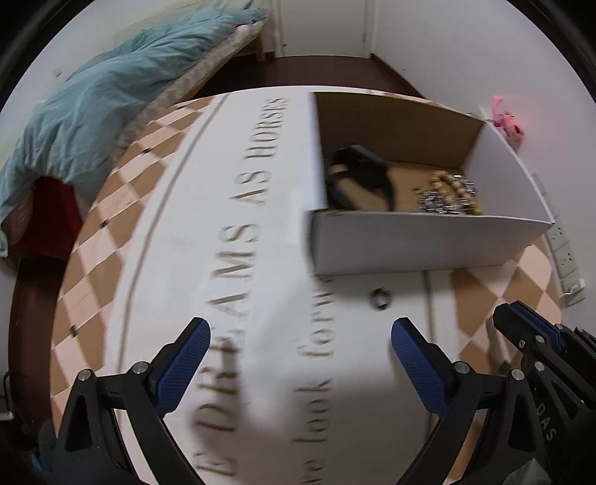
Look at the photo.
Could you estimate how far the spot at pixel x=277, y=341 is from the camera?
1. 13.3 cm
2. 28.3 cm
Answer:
1.
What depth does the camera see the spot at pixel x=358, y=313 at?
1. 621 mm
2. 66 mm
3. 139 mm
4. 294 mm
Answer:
3.
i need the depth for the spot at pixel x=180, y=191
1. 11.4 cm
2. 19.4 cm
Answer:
2.
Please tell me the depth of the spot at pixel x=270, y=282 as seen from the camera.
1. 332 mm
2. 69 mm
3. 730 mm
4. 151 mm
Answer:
4.
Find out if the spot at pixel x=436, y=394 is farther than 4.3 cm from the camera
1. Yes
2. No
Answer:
1.
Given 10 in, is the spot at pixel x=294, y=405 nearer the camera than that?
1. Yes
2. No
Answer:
1.
